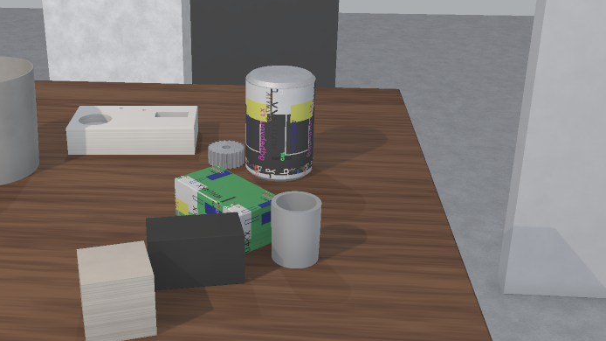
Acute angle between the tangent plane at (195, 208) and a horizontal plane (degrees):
90
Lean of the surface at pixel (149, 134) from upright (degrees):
0
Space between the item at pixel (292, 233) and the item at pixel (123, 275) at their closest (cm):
12
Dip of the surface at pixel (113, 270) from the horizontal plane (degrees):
0
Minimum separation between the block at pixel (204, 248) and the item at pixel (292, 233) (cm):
3
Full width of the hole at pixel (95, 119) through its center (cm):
4
